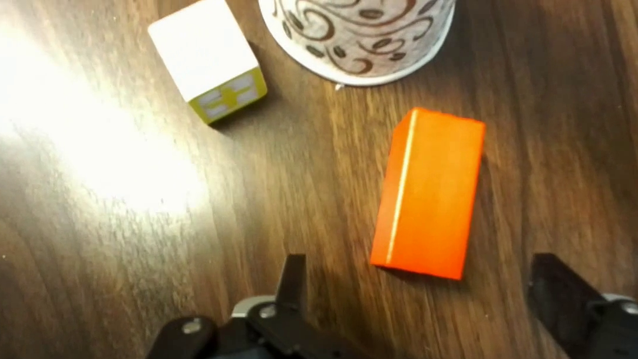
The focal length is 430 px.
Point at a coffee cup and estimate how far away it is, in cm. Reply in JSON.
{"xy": [363, 35], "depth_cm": 15.1}
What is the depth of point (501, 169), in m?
0.19
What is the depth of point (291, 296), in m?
0.13
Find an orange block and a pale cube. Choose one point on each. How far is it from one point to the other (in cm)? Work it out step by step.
Orange block: at (431, 194), depth ≈ 15.3 cm
Pale cube: at (213, 59), depth ≈ 15.1 cm
Offset across the image ≈ 9.0 cm
Depth offset = 15.3 − 15.1 = 0.2 cm
Distance = √(offset across the image² + depth offset²) = √(9.0² + 0.2²) = 9.0 cm
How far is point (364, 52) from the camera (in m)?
0.16
